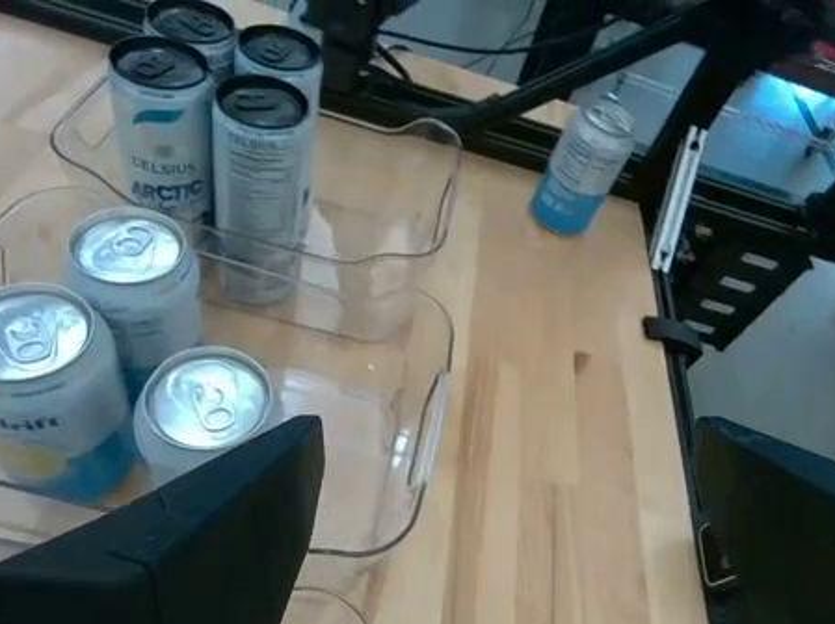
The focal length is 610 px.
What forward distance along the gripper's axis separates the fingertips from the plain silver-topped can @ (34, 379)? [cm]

13.8 cm

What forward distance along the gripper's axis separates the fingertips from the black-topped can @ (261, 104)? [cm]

29.1 cm

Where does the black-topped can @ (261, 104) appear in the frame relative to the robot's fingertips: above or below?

above

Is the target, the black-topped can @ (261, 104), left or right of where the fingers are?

left

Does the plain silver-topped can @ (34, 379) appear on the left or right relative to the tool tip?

left

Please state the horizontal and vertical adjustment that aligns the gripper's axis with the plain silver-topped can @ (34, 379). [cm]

19.4 cm to the left; 4.8 cm down

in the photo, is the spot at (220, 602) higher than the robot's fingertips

no

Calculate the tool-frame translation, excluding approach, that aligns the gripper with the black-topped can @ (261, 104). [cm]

13.2 cm to the left; 6.6 cm up

